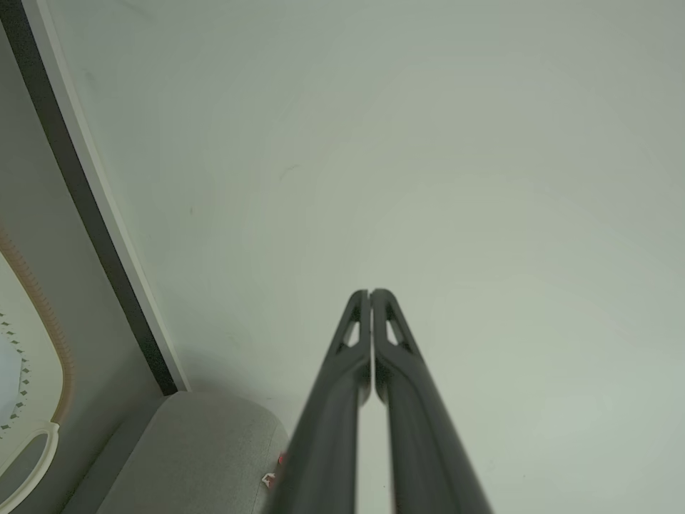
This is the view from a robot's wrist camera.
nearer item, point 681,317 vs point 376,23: Point 376,23
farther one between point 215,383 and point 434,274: Point 215,383
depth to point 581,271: 59.2 cm
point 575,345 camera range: 67.2 cm
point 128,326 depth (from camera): 73.3 cm
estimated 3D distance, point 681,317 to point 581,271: 24.2 cm
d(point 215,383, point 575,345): 80.2 cm
